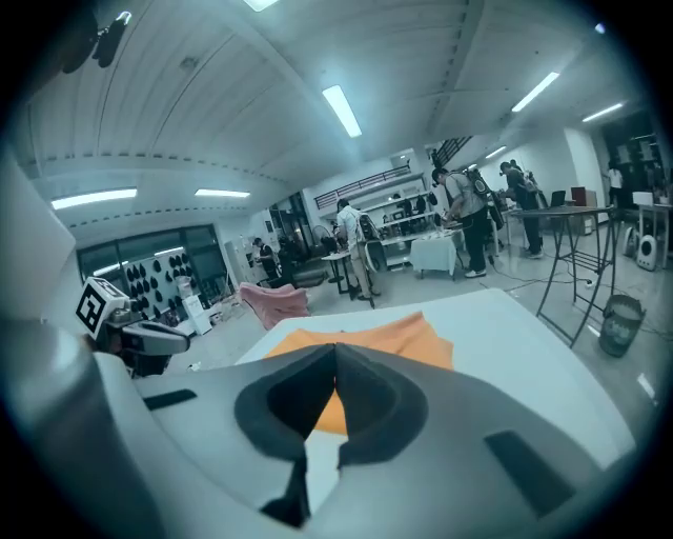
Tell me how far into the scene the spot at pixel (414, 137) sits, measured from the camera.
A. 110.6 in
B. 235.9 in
A
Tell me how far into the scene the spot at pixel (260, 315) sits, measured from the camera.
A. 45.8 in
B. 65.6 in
B
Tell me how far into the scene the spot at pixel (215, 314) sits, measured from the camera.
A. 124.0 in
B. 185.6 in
A
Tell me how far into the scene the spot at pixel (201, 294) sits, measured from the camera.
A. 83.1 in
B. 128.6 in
B
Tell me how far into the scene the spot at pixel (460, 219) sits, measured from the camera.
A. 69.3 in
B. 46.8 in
A
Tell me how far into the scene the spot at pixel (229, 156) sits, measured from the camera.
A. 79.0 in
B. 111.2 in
A
